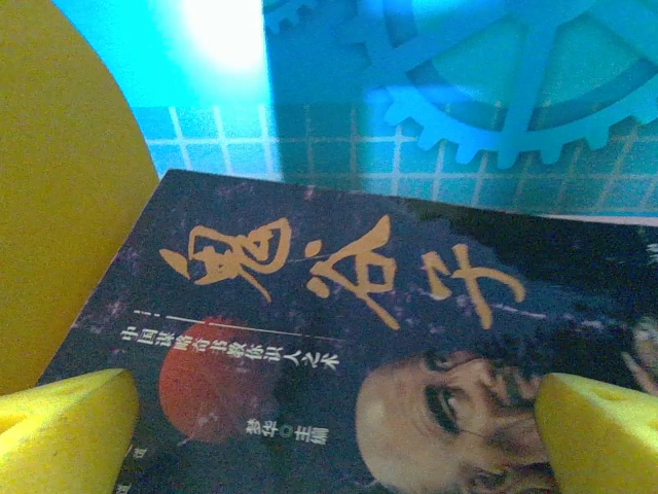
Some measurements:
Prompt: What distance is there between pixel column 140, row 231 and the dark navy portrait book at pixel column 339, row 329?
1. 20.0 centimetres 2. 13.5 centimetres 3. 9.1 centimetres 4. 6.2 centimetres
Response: 3

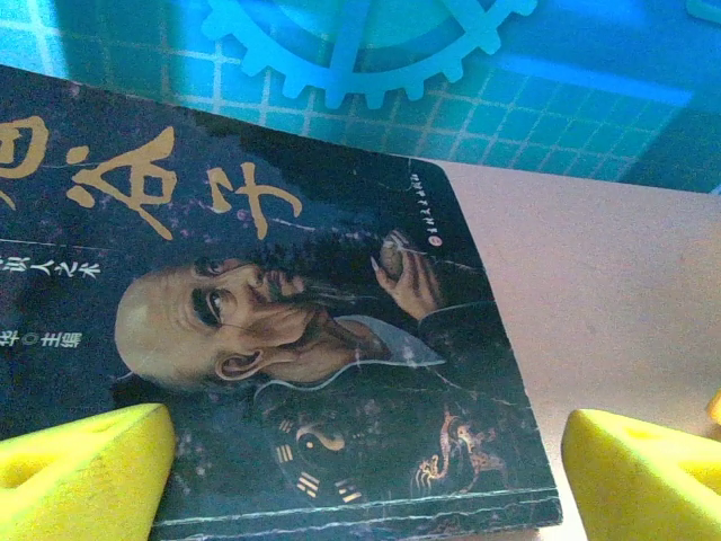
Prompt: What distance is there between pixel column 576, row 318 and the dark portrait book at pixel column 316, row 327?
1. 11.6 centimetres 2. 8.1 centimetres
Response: 1

